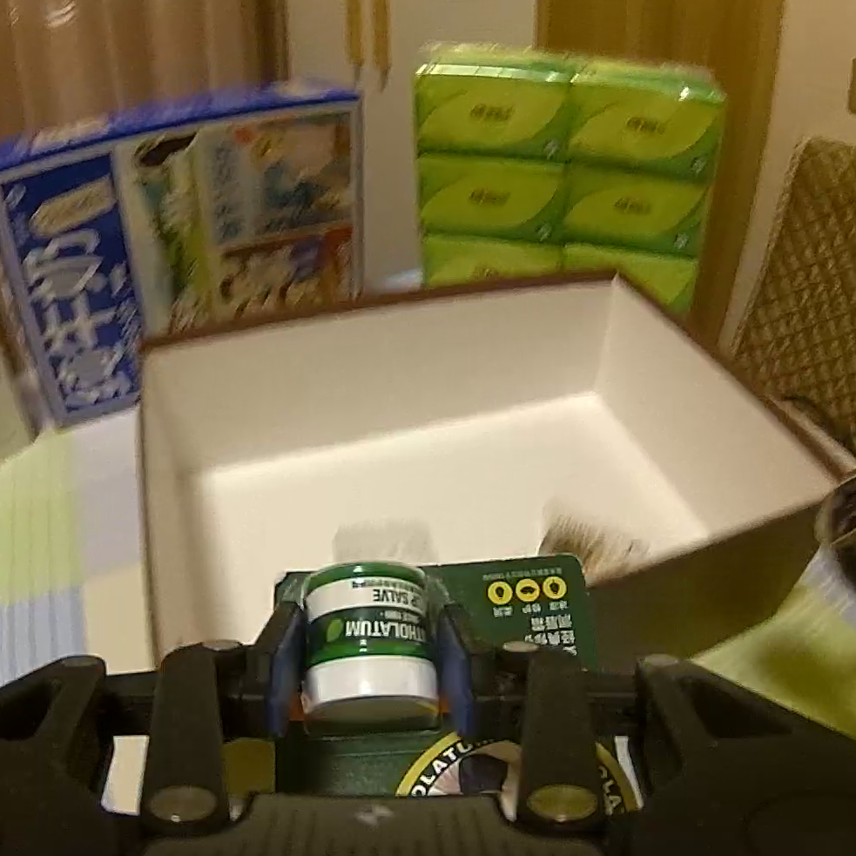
Not the length, the width: how wide is the small green-and-white jar near <370, 670>? Give it in cm. Tell me briefly. Looks like 2.6 cm.
which one closer to camera, the small green-and-white jar near <370, 670> or the blue milk carton box near <215, 207>? Answer in a sentence. The small green-and-white jar is nearer the lens.
